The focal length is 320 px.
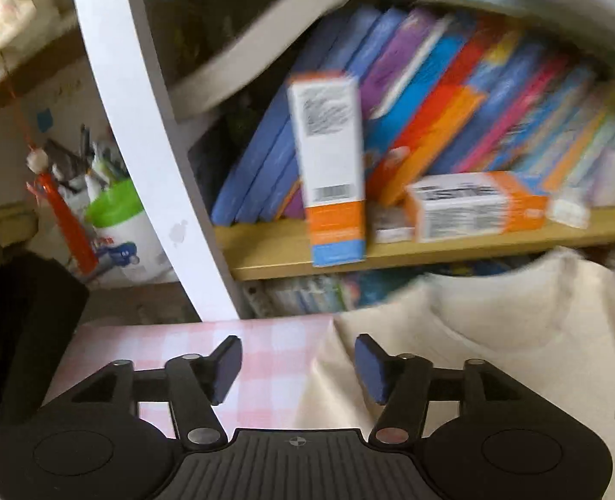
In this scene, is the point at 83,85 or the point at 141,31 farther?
the point at 83,85

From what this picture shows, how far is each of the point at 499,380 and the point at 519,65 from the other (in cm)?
29.7

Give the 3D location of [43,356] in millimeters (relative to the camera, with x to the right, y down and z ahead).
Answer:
(-274, 107, 235)

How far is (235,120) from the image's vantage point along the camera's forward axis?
0.887 feet

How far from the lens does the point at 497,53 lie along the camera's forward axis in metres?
0.217

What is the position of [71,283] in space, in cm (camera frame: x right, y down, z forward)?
(-28.5, 3.7, 31.1)

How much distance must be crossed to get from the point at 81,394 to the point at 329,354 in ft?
0.645

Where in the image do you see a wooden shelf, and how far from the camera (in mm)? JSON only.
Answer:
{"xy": [427, 246], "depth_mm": 266}

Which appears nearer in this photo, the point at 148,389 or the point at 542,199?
the point at 148,389

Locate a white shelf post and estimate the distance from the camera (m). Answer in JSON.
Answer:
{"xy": [147, 161], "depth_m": 0.187}

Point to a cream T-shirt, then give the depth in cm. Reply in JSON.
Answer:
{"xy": [512, 338], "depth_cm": 21.3}

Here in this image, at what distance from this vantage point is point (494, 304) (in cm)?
23.4

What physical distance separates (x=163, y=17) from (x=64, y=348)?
0.351 m

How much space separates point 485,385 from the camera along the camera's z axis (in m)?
0.080

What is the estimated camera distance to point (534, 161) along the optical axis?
28.7cm

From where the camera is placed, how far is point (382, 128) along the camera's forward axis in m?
0.265

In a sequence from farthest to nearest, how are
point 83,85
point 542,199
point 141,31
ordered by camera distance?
point 83,85
point 542,199
point 141,31

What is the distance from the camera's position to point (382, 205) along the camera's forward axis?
0.292 metres

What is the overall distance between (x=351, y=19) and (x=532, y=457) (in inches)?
11.42

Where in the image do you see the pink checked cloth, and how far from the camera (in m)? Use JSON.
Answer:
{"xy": [195, 346], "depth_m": 0.261}

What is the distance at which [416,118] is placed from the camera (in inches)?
10.16
